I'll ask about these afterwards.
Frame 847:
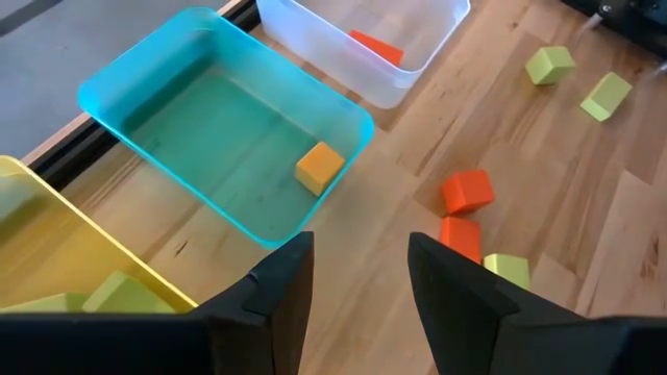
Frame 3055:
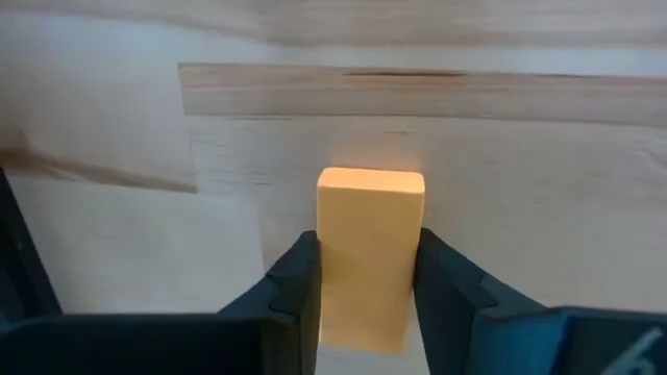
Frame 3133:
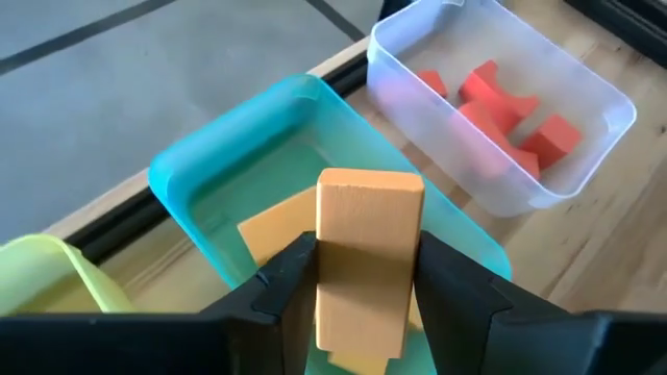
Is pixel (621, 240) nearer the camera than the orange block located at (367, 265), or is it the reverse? orange block located at (367, 265)
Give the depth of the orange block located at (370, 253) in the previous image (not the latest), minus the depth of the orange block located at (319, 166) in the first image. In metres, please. -0.180
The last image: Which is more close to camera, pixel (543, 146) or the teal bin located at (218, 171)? teal bin located at (218, 171)
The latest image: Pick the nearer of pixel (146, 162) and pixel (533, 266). pixel (533, 266)
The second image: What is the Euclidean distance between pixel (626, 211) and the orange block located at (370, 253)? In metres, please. 0.065
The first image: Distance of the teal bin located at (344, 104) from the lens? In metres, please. 0.263
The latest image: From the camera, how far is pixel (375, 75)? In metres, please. 0.274
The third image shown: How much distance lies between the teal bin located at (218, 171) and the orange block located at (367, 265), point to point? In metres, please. 0.176
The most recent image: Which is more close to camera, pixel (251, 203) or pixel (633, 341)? pixel (633, 341)
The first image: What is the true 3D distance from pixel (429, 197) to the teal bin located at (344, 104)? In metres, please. 0.119
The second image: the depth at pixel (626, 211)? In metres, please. 0.083
